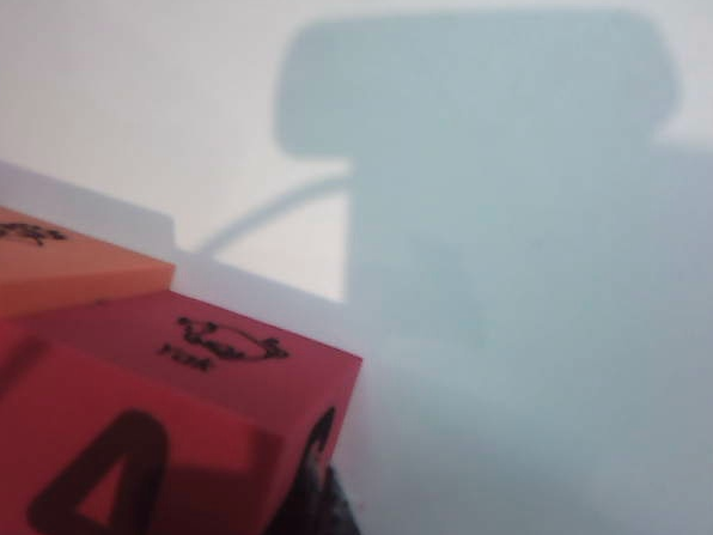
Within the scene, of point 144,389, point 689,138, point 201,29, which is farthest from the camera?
point 201,29

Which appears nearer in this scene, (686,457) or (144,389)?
(144,389)

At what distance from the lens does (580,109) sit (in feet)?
0.356

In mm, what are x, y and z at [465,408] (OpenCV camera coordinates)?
(24, 31, 118)

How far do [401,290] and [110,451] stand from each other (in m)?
0.064

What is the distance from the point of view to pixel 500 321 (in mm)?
115

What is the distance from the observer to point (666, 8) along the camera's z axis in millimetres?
104

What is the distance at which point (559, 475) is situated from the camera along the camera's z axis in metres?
0.114

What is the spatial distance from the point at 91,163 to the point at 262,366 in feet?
0.244

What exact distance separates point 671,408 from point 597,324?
0.85 inches

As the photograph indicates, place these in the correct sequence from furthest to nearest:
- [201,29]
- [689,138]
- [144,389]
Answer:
[201,29]
[689,138]
[144,389]

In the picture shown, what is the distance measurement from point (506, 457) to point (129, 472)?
0.247 ft

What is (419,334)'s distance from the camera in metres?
0.119

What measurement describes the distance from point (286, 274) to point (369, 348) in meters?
0.026

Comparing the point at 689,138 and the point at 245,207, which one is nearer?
the point at 689,138

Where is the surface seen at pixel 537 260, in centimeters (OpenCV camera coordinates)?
(3.8, -0.1, 11.2)

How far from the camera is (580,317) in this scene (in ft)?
0.364

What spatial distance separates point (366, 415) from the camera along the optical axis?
0.405ft

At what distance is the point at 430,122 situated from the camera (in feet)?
0.380

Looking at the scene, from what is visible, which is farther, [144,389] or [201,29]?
[201,29]

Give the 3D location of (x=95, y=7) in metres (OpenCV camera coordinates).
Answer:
(-0.063, -0.063, 0.134)

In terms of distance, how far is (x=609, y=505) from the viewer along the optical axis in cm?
11.2

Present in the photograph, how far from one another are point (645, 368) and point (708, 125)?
4.9cm
